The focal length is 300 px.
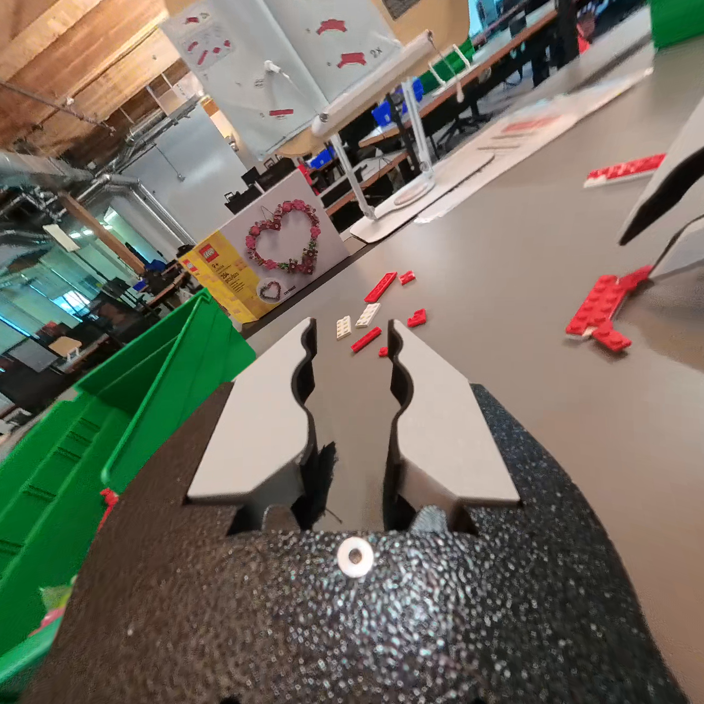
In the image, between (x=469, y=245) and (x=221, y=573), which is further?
(x=469, y=245)

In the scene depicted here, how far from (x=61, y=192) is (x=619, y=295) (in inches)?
293.45

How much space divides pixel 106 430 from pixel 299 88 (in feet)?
1.614

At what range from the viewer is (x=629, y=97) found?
338 mm

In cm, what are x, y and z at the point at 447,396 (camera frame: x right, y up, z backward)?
(2.9, -1.3, -8.9)

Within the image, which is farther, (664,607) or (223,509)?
(664,607)

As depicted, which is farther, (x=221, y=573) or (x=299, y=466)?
(x=299, y=466)

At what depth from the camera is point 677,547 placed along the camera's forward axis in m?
0.097

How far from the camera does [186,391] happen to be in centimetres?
20.9

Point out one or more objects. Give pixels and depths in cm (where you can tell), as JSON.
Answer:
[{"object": "white desk lamp", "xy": [381, 106]}, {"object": "green bin", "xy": [114, 400], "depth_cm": 38.6}, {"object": "open instruction booklet", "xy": [285, 57], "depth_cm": 37.2}, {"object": "grey table", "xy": [495, 381], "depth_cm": 17.7}]

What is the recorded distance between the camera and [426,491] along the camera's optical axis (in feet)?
0.221

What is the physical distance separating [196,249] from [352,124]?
337.7 centimetres

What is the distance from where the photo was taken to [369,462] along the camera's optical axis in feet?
0.608

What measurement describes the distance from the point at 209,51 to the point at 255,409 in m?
0.485

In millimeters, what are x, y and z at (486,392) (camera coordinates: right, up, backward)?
(41, -12, -90)

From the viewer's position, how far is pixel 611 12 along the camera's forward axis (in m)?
3.705

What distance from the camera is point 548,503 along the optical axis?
62 millimetres

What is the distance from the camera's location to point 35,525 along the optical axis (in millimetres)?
252
